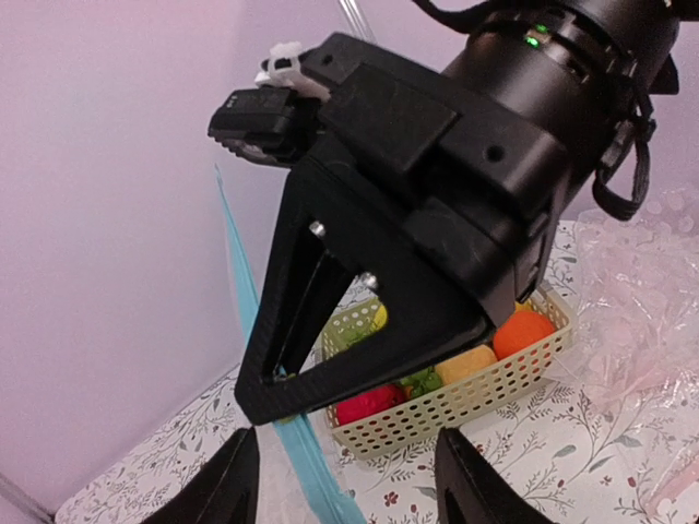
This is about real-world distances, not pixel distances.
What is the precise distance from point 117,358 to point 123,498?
0.833 feet

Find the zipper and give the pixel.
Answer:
(241, 273)

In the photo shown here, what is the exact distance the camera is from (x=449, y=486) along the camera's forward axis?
80 millimetres

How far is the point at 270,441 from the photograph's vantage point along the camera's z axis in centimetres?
47.8

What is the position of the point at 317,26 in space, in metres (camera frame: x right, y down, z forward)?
(-0.063, -0.502, 0.705)

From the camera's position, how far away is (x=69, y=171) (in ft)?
1.623

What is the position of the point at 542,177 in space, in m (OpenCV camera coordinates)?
(0.030, -0.012, 0.050)

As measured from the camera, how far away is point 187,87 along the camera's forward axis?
58.5 cm

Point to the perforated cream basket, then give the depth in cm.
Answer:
(481, 399), 35.6 cm

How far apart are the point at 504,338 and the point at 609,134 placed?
33.3 cm

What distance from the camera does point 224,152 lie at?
2.113ft

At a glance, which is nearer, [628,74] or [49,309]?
[628,74]

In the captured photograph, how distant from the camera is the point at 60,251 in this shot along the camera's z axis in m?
0.502

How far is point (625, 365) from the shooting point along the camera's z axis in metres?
0.243

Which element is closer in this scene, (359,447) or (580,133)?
(580,133)

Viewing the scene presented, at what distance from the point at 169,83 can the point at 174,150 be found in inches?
4.91

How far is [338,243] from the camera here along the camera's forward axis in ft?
0.305

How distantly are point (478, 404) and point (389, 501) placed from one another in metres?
0.142

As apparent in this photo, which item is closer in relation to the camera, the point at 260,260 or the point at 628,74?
the point at 628,74
